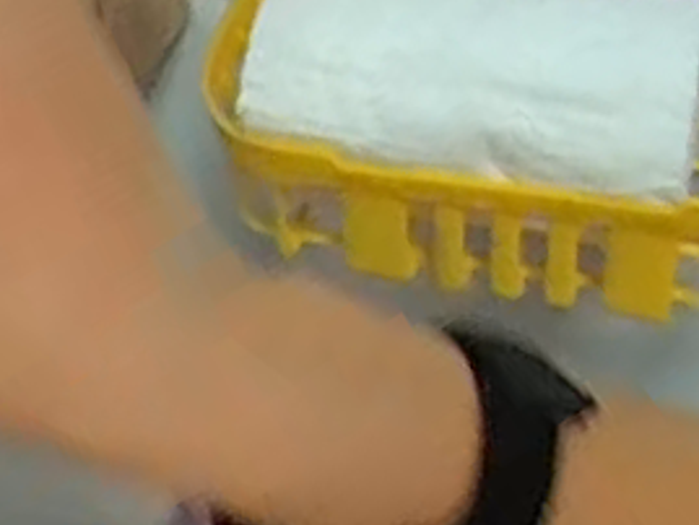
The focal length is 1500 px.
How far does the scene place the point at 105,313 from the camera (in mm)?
273

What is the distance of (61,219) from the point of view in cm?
26.5

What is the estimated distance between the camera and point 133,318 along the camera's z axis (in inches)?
10.84

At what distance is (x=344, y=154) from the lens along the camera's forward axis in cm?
40.7

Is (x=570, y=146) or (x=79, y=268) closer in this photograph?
(x=79, y=268)

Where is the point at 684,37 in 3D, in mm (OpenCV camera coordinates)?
(88, -59, 387)

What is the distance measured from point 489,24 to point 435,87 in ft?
0.075

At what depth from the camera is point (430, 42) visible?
0.402m

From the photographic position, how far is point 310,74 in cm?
40.4

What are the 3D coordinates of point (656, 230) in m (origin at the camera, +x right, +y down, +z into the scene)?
(0.083, -0.009, 0.400)

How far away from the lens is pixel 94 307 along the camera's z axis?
0.272 metres

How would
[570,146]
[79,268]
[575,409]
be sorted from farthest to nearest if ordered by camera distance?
[570,146]
[575,409]
[79,268]

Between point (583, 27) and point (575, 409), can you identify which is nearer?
point (575, 409)

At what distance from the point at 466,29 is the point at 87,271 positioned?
0.547 ft

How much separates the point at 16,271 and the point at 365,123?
158 mm

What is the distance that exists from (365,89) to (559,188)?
5.9 cm

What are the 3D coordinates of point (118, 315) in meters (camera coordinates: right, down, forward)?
(-0.041, 0.009, 0.274)

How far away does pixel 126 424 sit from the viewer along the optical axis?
0.283m

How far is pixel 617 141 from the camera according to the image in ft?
1.265

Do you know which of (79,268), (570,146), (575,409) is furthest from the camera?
(570,146)

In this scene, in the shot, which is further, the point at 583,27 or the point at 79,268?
the point at 583,27

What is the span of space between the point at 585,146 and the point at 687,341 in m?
0.242

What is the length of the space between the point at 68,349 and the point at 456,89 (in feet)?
0.527
